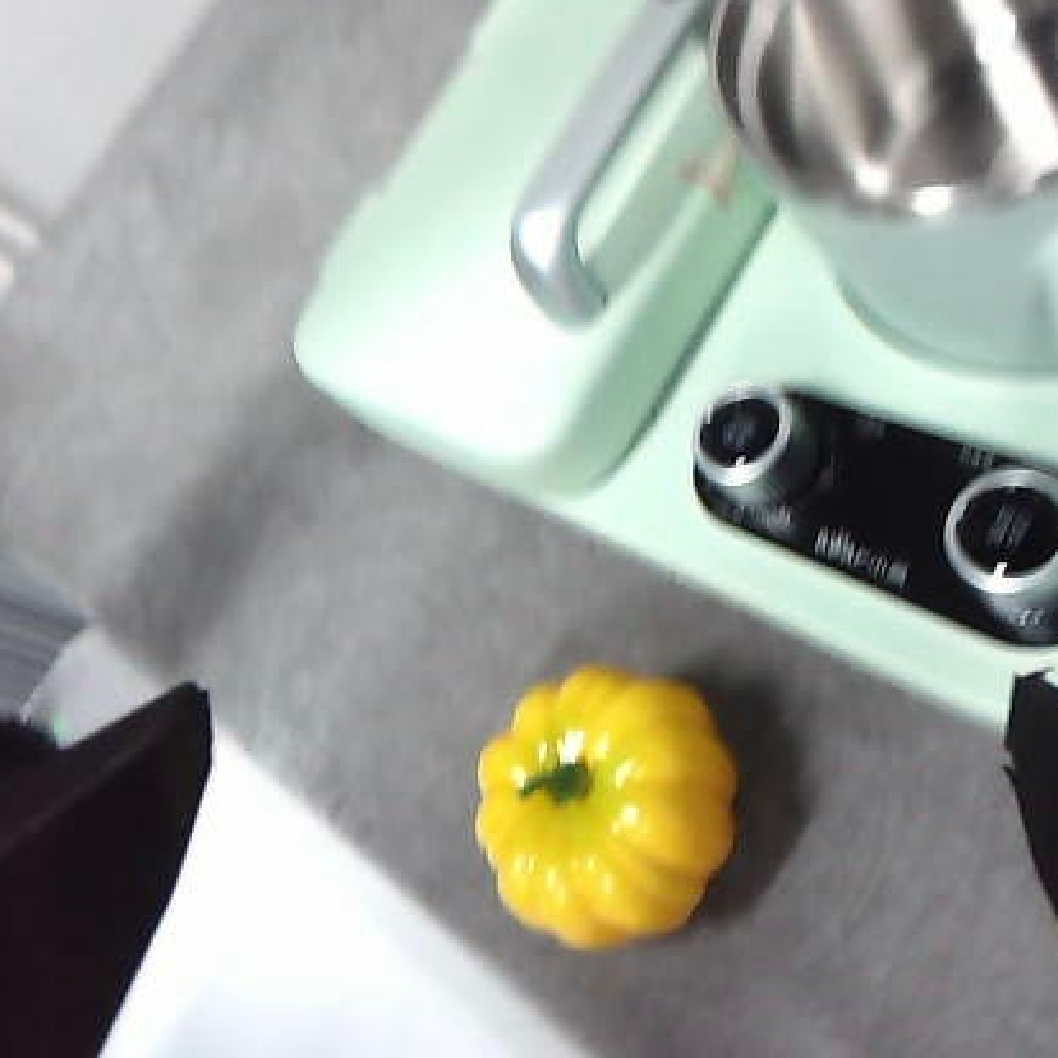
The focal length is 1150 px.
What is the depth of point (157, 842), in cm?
11.0
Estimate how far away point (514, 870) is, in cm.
34.4
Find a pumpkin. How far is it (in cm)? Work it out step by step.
Location: (606, 803)
Opposite edges: (606, 668), (606, 946)
Size in pixels = 946 - 668 = 278 px
True size ≈ 8.0 cm
Distance from the camera = focal length * true size / size in pixels = 1150 * 8.0 / 278 = 33.1 cm
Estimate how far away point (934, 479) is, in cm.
31.8
